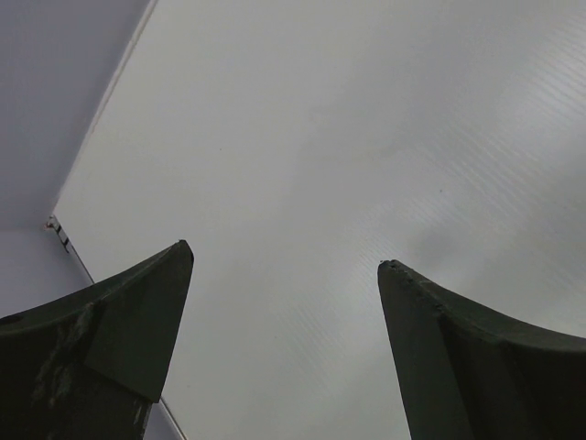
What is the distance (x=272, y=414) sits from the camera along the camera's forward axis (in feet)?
1.194

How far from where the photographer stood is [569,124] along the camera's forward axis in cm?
24.5

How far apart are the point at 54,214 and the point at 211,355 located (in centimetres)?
36.7

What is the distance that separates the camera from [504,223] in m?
0.264

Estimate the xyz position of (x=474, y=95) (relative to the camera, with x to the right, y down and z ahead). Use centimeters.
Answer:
(13.8, -9.9, 27.3)

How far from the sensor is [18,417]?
63 millimetres

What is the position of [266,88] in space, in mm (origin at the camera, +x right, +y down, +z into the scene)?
(-29, -138, 365)

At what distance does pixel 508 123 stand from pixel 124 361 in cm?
28.5

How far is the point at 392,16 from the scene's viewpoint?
0.993 ft

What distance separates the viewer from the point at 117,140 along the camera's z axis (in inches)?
18.99

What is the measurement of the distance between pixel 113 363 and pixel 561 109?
30.2 centimetres

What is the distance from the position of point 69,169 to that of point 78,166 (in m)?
0.029

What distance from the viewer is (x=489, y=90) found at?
26.8 cm

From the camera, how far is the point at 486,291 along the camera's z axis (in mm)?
270

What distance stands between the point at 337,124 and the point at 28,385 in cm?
30.2

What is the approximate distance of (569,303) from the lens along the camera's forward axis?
24.5cm

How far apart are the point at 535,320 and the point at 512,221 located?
73 mm

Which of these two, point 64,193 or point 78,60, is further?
point 64,193

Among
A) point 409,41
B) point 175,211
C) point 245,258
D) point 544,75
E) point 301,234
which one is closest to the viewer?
point 544,75

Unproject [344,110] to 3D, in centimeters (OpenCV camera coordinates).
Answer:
(4.5, -10.3, 32.4)

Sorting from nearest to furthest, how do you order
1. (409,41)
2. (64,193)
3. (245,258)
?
(409,41) < (245,258) < (64,193)

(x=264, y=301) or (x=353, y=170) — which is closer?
(x=353, y=170)

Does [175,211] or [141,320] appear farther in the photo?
[175,211]
